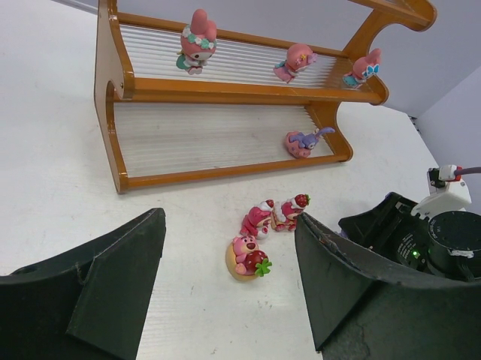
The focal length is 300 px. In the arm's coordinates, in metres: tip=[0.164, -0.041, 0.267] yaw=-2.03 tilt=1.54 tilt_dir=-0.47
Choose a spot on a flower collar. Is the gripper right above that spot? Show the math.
Flower collar: pixel (204, 44)
Going straight down, the gripper lands at: (146, 321)
Error right in the picture ≈ -0.018 m, after correcting for the viewing angle (in raw pixels, the point is right of the landing spot)
Error up in the picture ≈ 0.255 m
Picture right, in the arm's axes = (cos(yaw), sin(yaw)) = (cos(-2.03), sin(-2.03)) = (-0.443, -0.896)
Picture up, in the arm's axes = (-sin(yaw), cos(yaw)) = (0.896, -0.443)
Move = error right × picture right + error up × picture up = -0.018 × (-0.443, -0.896) + 0.255 × (0.896, -0.443) = (0.236, -0.097) m
New position = tip + move = (0.164, -0.041) + (0.236, -0.097) = (0.400, -0.138) m
Distance to move = √(0.236² + (-0.097)²) = 0.255 m
Lined up (within 0.02 m)? 0.255 ≥ 0.02, so no
